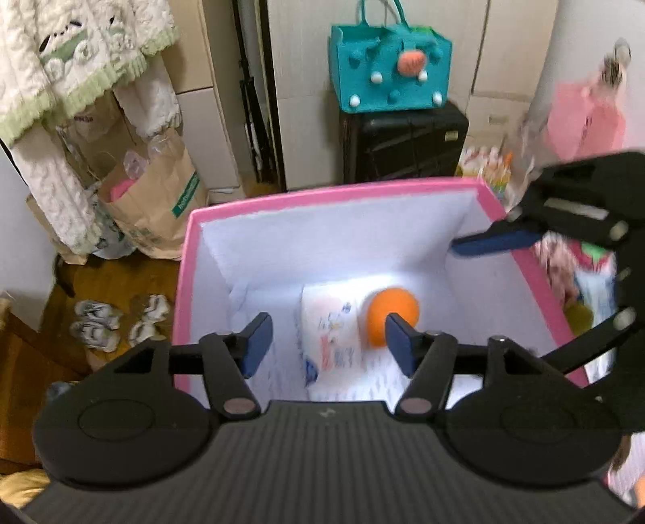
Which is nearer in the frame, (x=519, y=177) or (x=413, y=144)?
(x=413, y=144)

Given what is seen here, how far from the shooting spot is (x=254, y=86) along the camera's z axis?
96.2 centimetres

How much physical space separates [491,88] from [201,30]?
0.989 metres

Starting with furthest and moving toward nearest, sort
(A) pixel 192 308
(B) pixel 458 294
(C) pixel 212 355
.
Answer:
(B) pixel 458 294, (A) pixel 192 308, (C) pixel 212 355

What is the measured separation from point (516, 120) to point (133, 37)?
1.359 meters

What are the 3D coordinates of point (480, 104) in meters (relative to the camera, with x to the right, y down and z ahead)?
(0.575, -0.535, 0.913)

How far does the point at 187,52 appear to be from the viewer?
702 millimetres

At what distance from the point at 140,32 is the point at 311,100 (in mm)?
543

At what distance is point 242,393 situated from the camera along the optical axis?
0.220ft

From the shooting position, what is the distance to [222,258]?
21.2 centimetres

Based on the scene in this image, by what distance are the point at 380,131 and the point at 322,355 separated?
638 millimetres

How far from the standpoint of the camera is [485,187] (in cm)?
18.9

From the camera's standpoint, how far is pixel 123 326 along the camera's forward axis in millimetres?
870

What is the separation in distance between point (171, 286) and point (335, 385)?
0.980m

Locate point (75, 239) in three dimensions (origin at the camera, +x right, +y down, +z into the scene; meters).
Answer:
(-0.558, -0.022, 0.502)

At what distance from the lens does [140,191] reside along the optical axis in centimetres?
68.2

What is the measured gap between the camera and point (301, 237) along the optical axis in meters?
0.207

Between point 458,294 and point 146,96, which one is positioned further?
point 146,96

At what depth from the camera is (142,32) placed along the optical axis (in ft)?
1.597

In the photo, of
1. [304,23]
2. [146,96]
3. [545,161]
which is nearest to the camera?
[304,23]

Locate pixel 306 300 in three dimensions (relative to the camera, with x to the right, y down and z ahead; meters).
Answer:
(-0.015, 0.041, 0.238)

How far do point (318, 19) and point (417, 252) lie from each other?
2.360 feet

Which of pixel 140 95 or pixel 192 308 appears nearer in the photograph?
pixel 192 308
